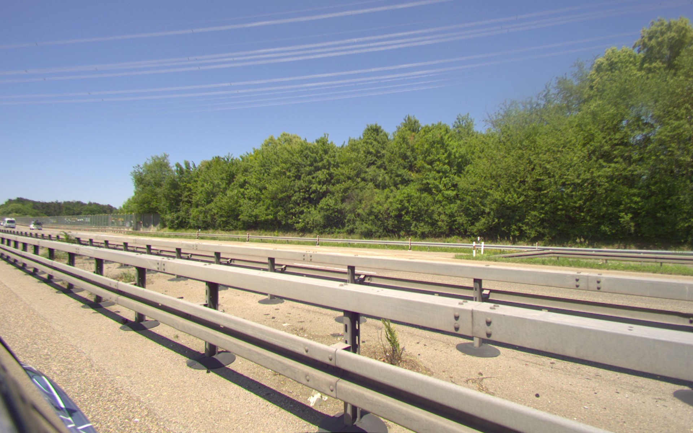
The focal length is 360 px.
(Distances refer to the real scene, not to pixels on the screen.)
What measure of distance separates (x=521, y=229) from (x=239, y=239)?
1203 inches

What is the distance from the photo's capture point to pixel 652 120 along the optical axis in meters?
24.3

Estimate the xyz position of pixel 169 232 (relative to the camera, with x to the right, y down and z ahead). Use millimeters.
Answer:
(-28640, 2885, 60117)

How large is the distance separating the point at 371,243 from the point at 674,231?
879 inches

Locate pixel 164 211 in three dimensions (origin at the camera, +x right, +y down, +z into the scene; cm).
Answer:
(-3099, -64, 6323)

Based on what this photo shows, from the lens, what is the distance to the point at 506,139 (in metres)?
31.7

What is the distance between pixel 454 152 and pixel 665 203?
1643 centimetres

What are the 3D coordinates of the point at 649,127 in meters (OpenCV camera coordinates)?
(21.69, -6.01, 25.33)

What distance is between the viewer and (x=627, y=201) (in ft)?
88.4

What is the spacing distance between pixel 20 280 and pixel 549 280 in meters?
15.1

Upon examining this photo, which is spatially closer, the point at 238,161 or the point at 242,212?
the point at 242,212

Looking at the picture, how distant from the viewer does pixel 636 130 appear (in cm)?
2480

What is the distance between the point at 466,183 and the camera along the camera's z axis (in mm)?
32251

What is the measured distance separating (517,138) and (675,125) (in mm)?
10019

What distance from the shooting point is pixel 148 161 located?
68.2m

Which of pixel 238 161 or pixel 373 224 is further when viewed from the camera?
pixel 238 161

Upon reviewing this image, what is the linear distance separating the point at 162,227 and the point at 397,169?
46.6 meters

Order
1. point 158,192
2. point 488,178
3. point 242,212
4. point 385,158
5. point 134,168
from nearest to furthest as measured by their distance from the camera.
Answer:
point 488,178 → point 385,158 → point 242,212 → point 158,192 → point 134,168

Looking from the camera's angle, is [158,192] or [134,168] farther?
[134,168]

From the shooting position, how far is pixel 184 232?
57599 millimetres

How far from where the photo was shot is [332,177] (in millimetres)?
43257

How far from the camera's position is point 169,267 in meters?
12.5

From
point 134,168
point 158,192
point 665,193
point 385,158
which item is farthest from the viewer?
point 134,168
